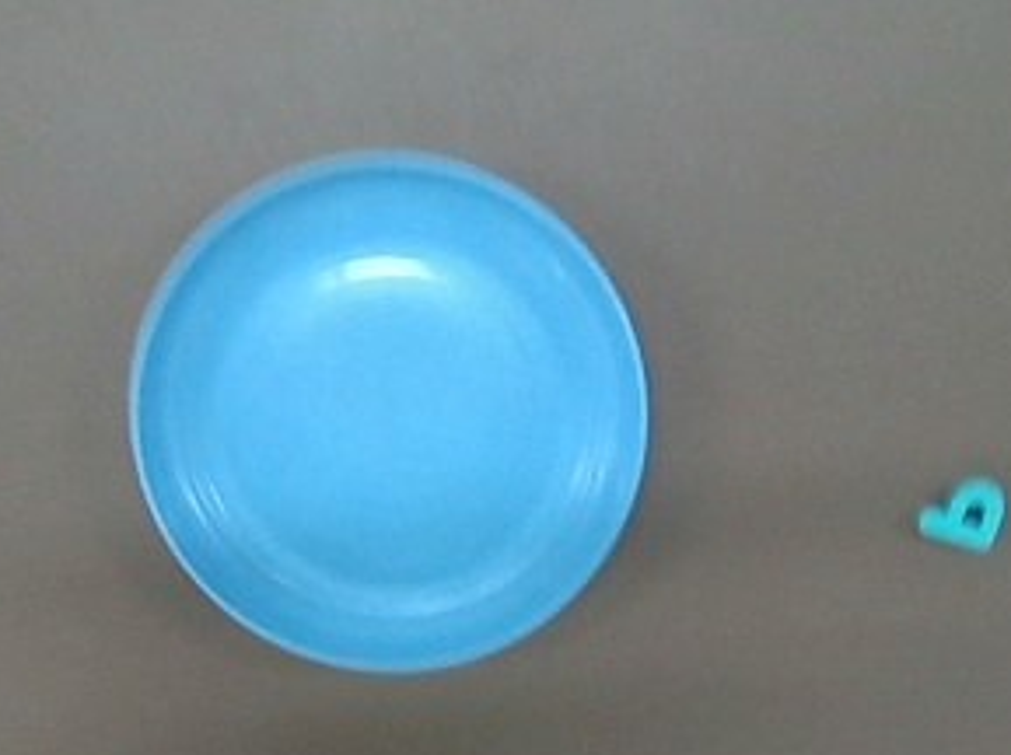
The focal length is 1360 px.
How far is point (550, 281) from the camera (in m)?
0.52
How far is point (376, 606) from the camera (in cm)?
55.0
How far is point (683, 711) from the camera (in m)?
0.57
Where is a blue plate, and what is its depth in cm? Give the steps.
Position in the image: (393, 410)
Opposite edges: (131, 414), (648, 414)
Apparent size = 648 - 131 = 517 px
True size ≈ 19.8 cm
Depth = focal length * true size / apparent size = 1360 * 19.8 / 517 = 52.1 cm
